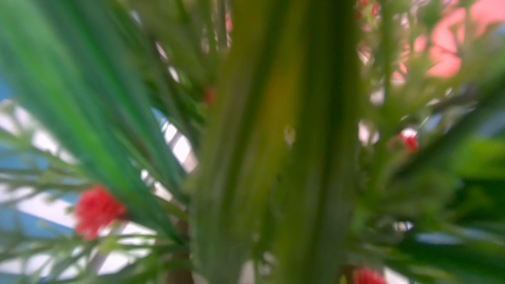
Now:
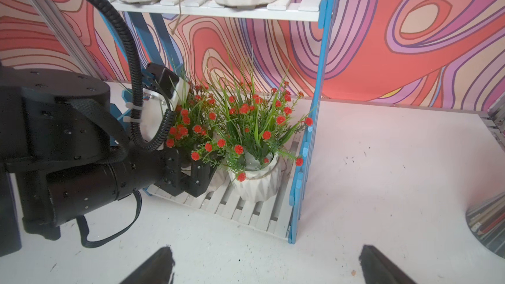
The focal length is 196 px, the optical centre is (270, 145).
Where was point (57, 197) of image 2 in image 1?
moved
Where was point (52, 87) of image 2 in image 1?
moved
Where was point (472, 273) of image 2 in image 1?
out of view
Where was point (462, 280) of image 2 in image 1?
out of view
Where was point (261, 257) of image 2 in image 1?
out of view
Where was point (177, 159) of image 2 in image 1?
moved
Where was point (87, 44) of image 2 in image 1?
out of view
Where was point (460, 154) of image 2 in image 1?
out of view
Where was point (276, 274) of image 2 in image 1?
out of view
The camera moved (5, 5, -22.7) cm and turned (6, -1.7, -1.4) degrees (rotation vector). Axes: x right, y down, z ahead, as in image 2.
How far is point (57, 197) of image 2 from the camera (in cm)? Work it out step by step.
Match in image 1: it moved, so can't triangulate
Depth ≈ 16.0 cm
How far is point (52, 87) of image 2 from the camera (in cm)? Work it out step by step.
Match in image 1: it moved, so can't triangulate
Depth ≈ 14.5 cm
